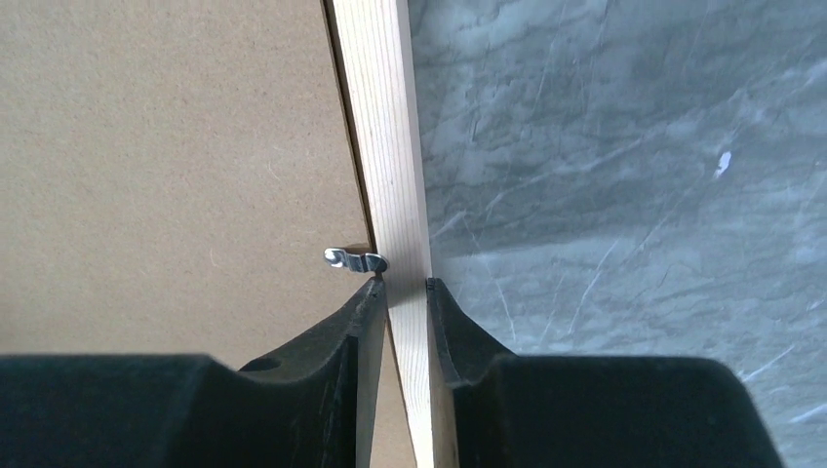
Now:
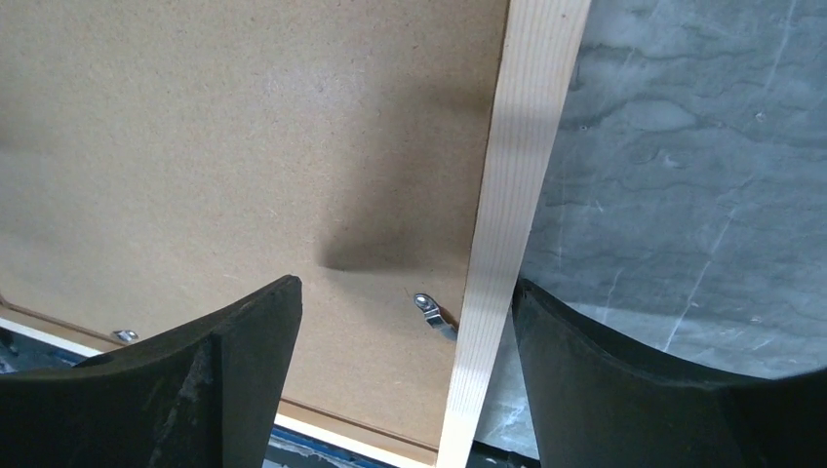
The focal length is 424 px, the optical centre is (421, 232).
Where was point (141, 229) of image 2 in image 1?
hidden
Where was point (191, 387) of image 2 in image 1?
on the gripper
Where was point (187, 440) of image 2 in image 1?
on the gripper
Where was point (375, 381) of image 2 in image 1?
out of view
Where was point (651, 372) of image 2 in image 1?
on the gripper
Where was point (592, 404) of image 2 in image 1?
on the gripper
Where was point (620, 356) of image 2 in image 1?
on the gripper
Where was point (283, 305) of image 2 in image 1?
on the gripper
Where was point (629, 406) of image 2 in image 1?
on the gripper
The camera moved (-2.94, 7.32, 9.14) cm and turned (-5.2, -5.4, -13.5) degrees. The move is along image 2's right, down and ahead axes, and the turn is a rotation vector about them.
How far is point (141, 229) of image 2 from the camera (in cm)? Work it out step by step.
In image 1: hidden, so can't triangulate
Estimated depth ≈ 19.5 cm
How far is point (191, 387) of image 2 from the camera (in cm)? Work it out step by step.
In image 1: it moves with the camera, so can't triangulate
Estimated depth ≈ 7.9 cm
